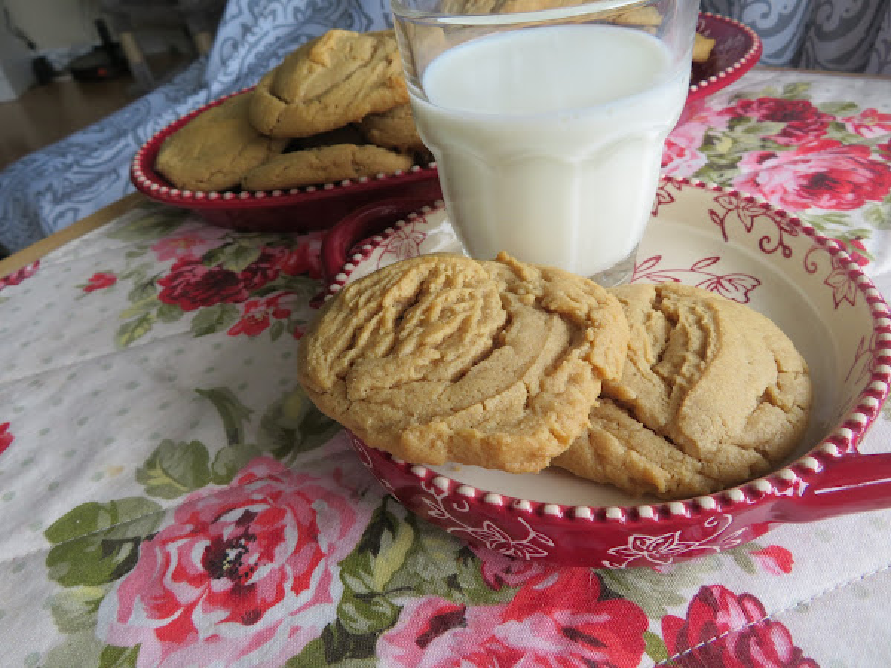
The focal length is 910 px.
the golden brown cookie at [465, 358] range from camera: 23.0 centimeters
the surface at [302, 520] range from camera: 25.7 centimeters
the red ceramic dish at [380, 187] range from camera: 36.7 centimeters
the surface at [104, 244] range from camera: 41.4 centimeters
the surface at [40, 285] range from camera: 38.6 centimeters
the surface at [317, 103] range from camera: 37.8 centimeters
the golden brown cookie at [465, 358]–the red ceramic dish at [380, 187] distance: 15.5 centimeters
